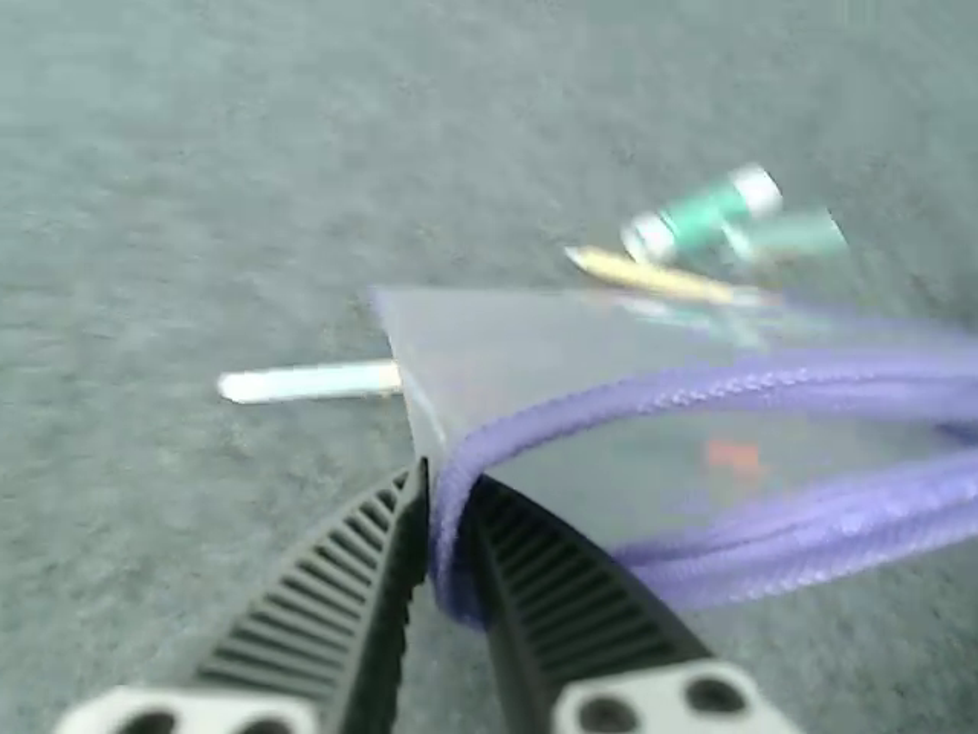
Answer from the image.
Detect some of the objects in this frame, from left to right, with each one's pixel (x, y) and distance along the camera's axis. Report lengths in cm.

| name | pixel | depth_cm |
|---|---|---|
| white stick | [370, 378] | 29.9 |
| yellow pencil | [604, 265] | 33.6 |
| green glue stick | [680, 228] | 34.9 |

